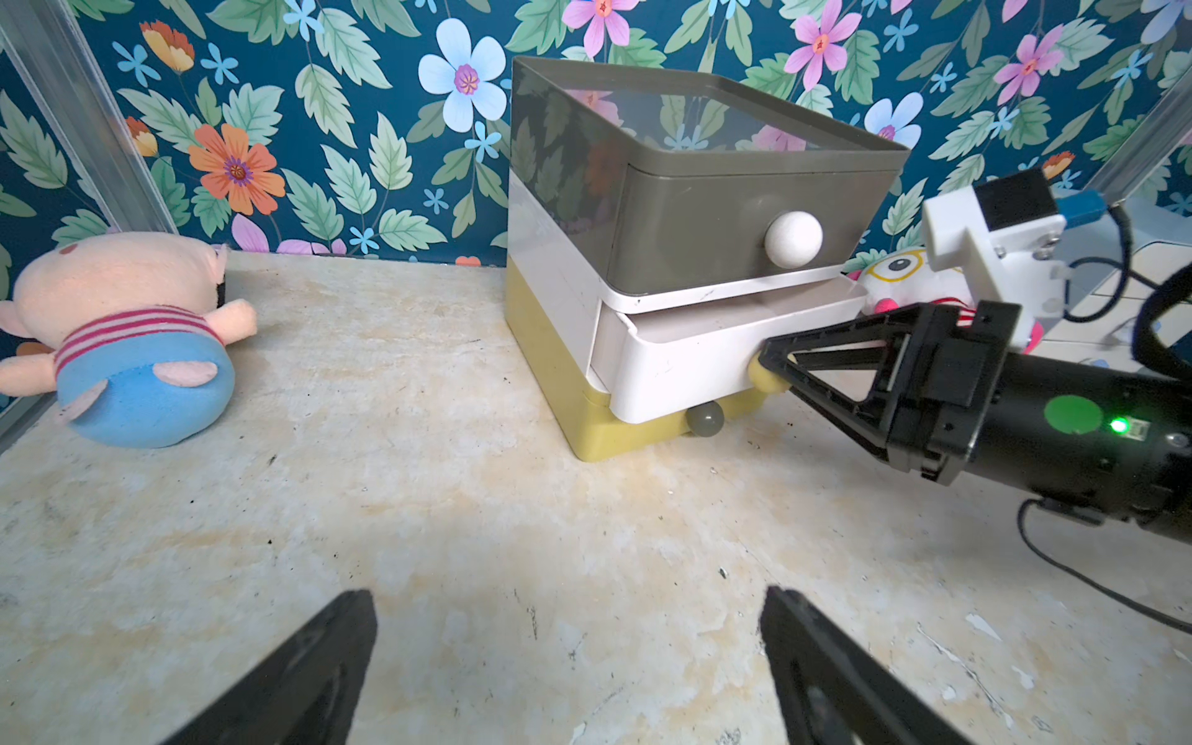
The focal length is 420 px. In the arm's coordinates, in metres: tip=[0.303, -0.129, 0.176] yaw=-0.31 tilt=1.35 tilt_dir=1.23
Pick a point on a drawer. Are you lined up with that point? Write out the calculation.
Drawer: pixel (672, 358)
Where the gripper would land if it went straight down: below the picture
Error right in the picture ≈ 0.063 m
Error up in the picture ≈ 0.152 m
Picture right, in the arm's axes = (cos(yaw), sin(yaw)) = (cos(-0.31), sin(-0.31)) = (0.952, -0.305)
Picture up, in the arm's axes = (-sin(yaw), cos(yaw)) = (0.305, 0.952)
Move = error right * picture right + error up * picture up = 0.063 * (0.952, -0.305) + 0.152 * (0.305, 0.952) = (0.106, 0.125) m
Target = tip + move = (0.303, -0.129) + (0.106, 0.125) = (0.409, -0.004) m
Distance to move = sqrt(0.106^2 + 0.125^2) = 0.164 m
Lined up (within 0.02 m)? 0.164 >= 0.02, so no
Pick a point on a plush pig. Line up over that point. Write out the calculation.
Plush pig: pixel (113, 298)
Where the gripper would land if it went straight down: below the picture
Error right in the picture ≈ -0.299 m
Error up in the picture ≈ 0.201 m
Picture right, in the arm's axes = (cos(yaw), sin(yaw)) = (cos(-0.31), sin(-0.31)) = (0.952, -0.305)
Picture up, in the arm's axes = (-sin(yaw), cos(yaw)) = (0.305, 0.952)
Move = error right * picture right + error up * picture up = -0.299 * (0.952, -0.305) + 0.201 * (0.305, 0.952) = (-0.223, 0.283) m
Target = tip + move = (0.303, -0.129) + (-0.223, 0.283) = (0.080, 0.154) m
Distance to move = sqrt((-0.223)^2 + 0.283^2) = 0.360 m
Lined up before moving (within 0.02 m)? 0.360 >= 0.02, so no
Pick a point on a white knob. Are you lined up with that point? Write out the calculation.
White knob: pixel (796, 234)
Where the gripper would land if it went straight down: below the picture
Error right in the picture ≈ 0.119 m
Error up in the picture ≈ 0.182 m
Picture right, in the arm's axes = (cos(yaw), sin(yaw)) = (cos(-0.31), sin(-0.31)) = (0.952, -0.305)
Picture up, in the arm's axes = (-sin(yaw), cos(yaw)) = (0.305, 0.952)
Move = error right * picture right + error up * picture up = 0.119 * (0.952, -0.305) + 0.182 * (0.305, 0.952) = (0.169, 0.137) m
Target = tip + move = (0.303, -0.129) + (0.169, 0.137) = (0.472, 0.008) m
Distance to move = sqrt(0.169^2 + 0.137^2) = 0.218 m
Lined up (within 0.02 m)? 0.218 >= 0.02, so no
